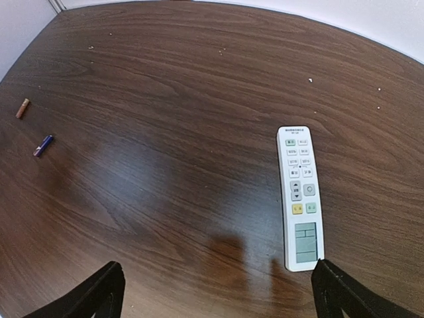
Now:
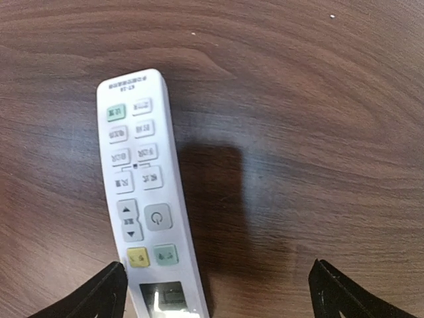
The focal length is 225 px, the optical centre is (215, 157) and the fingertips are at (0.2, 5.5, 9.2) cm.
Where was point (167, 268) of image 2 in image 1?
[311, 214]
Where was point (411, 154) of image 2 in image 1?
[418, 181]
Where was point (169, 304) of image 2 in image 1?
[307, 237]
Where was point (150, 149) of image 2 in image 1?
[308, 160]
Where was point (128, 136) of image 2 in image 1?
[297, 153]
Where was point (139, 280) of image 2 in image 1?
[295, 221]
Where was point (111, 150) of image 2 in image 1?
[289, 158]
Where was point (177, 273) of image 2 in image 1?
[315, 217]
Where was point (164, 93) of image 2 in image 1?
[311, 138]
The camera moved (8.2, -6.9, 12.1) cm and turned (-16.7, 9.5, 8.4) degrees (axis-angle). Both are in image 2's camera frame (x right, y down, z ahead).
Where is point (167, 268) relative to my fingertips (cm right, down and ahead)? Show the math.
Same point in image 1: (311, 214)
Lens distortion: large, but it has little effect on this depth
With the camera's turn undone = (311, 214) rotated by (16.7, -9.5, -8.4) degrees = (270, 135)
Disparity in y = 135 − 268 = -133 px
Pixels from centre = 135 − 157 = -22 px
Depth = (focal length × move down − pixels from centre × move ahead) ÷ disparity = (225 × (-6.9) − (-22) × 12.1) ÷ (-133) = (-1552.5 − (-266.2)) ÷ (-133) = -1286.3 ÷ (-133) = 9.7 cm
Right of the camera ≈ -2.3 cm
Down from the camera ≈ 5.2 cm
Offset = (right, down, depth) − fingertips = (-2.3, 5.2, 9.7) − (0.2, 5.5, 9.2) = (-2.5, -0.3, 0.5) cm
If I closed now, would that point be between the fingertips? maybe
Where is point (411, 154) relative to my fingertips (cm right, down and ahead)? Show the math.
Same point in image 1: (418, 181)
Lens distortion: large, but it has little effect on this depth
With the camera's turn undone = (418, 181) rotated by (16.7, -9.5, -8.4) degrees = (360, 91)
Disparity in y = 91 − 154 = -63 px
Pixels from centre = 91 − 157 = -66 px
Depth = (focal length × move down − pixels from centre × move ahead) ÷ disparity = (225 × (-6.9) − (-66) × 12.1) ÷ (-63) = (-1552.5 − (-798.6)) ÷ (-63) = -753.9 ÷ (-63) = 12.0 cm
Right of the camera ≈ 14.2 cm
Down from the camera ≈ -0.3 cm
Offset = (right, down, depth) − fingertips = (14.2, -0.3, 12.0) − (0.2, 5.5, 9.2) = (14.0, -5.8, 2.8) cm
If I closed now, would that point be between the fingertips? no
